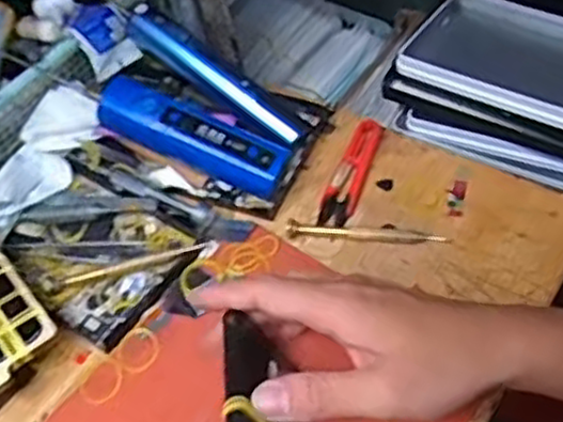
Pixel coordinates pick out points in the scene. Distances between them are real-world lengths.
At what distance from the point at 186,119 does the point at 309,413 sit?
24.5 cm

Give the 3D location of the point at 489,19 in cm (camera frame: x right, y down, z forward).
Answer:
(15.8, -14.5, 58.7)

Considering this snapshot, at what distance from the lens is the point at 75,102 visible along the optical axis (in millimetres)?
583

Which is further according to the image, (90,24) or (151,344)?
(90,24)

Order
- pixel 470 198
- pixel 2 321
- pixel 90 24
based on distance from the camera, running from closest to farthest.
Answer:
pixel 2 321 → pixel 470 198 → pixel 90 24

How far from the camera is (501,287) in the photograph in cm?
48.5

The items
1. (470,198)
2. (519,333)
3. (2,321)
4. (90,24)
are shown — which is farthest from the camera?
(90,24)

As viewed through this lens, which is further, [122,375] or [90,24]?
[90,24]

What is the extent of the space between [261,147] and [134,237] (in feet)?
0.36

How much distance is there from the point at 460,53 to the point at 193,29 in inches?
7.87

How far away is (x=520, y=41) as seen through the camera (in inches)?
22.88

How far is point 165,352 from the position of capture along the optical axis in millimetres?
488

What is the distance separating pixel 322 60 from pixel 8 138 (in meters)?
0.32

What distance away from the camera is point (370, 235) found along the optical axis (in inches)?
20.53

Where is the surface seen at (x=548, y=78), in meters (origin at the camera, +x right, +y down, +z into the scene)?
(0.202, -0.100, 0.578)

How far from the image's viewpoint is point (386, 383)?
373 mm

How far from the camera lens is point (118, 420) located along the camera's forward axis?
0.47 metres

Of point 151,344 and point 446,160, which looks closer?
point 151,344

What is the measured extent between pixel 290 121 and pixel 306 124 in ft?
0.04

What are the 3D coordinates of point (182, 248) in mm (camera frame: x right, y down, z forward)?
(-64, 25, 529)

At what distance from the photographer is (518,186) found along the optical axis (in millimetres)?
529

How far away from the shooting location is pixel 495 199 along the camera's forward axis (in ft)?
1.72

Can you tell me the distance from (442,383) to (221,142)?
0.788 ft
